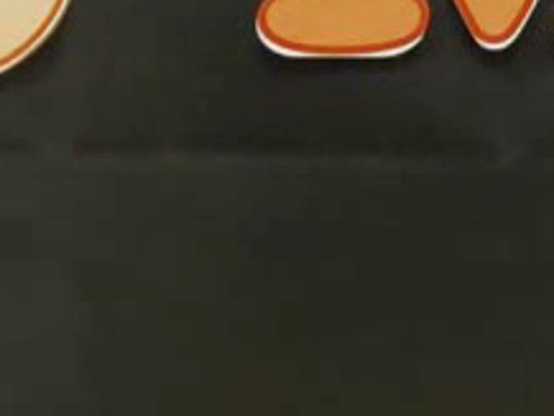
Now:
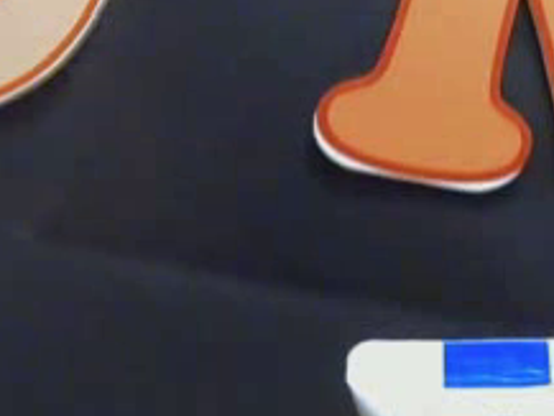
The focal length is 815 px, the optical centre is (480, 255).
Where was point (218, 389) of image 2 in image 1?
[224, 234]
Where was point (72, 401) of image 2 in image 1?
[120, 264]
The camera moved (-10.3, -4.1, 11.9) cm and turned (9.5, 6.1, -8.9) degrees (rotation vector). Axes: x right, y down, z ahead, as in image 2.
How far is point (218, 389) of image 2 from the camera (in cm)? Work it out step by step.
Same point in image 1: (224, 234)
Lens distortion: too large to triangulate
Depth by eye ≈ 42.4 cm
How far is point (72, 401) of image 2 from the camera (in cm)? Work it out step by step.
Same point in image 1: (120, 264)
Lens distortion: too large to triangulate
Depth by eye ≈ 40.9 cm
